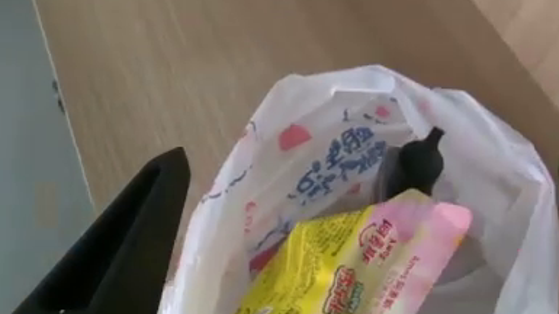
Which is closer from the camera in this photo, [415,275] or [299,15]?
[415,275]

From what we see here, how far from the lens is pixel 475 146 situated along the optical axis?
32.7 cm

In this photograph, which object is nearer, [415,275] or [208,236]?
[415,275]

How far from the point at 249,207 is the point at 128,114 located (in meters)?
0.195

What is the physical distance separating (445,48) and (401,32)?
0.051 m

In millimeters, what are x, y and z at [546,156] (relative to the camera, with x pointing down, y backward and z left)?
(-1, -452, -270)

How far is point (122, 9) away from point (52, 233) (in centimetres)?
75.0

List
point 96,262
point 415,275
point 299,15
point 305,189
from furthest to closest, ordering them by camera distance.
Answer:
point 299,15 > point 305,189 > point 415,275 > point 96,262

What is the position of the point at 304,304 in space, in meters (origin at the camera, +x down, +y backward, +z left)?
(0.081, -0.254, -0.013)

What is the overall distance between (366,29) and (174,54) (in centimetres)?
20.6

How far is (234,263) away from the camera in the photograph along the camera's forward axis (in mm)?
330

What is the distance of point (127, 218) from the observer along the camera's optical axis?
98 millimetres

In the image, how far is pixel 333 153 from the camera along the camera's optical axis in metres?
0.376

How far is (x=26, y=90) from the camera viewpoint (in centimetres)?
129.5

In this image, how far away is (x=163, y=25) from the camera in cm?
52.7

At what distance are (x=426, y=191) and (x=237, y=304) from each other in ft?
0.483

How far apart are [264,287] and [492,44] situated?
38.6 cm

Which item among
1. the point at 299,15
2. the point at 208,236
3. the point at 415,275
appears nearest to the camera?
the point at 415,275

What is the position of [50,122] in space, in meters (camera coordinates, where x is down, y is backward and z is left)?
(-0.081, -1.251, 0.565)

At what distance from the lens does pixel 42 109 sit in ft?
4.166

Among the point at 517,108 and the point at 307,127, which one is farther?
the point at 517,108

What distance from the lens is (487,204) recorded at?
13.02 inches

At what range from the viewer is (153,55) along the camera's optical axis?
20.00 inches
